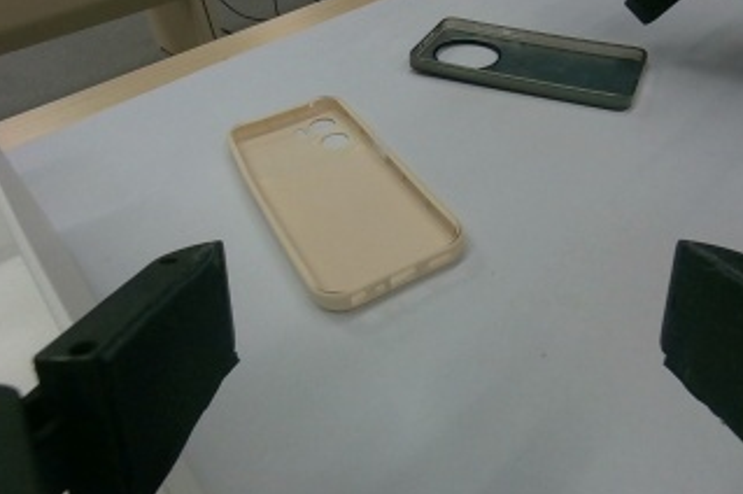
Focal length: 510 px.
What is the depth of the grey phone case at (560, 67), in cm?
39.0
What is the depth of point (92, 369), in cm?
5.9
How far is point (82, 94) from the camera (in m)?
0.443
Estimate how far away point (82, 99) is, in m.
0.439
